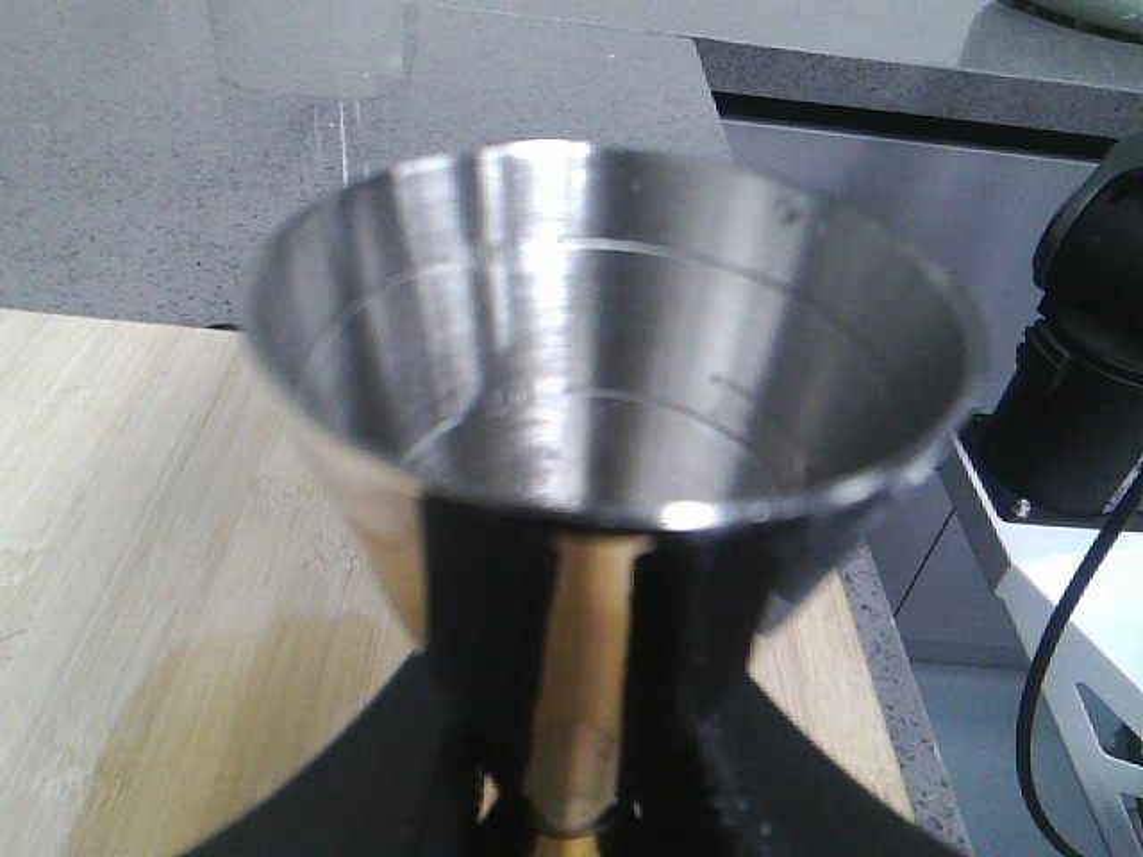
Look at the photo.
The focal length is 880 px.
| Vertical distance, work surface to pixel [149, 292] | 0 inches |
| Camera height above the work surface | 8 inches |
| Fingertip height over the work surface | 4 inches |
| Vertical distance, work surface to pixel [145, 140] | 0 inches |
